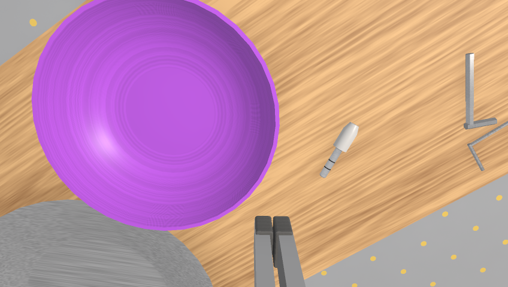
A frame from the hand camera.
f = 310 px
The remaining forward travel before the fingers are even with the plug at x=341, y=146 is 12.1 cm.
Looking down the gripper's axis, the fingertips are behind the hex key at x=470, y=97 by 12.8 cm.
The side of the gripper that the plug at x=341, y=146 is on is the right.
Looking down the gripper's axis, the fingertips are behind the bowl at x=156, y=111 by 13.1 cm.
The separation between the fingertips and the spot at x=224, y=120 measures 13.7 cm.
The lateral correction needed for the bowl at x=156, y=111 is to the left.
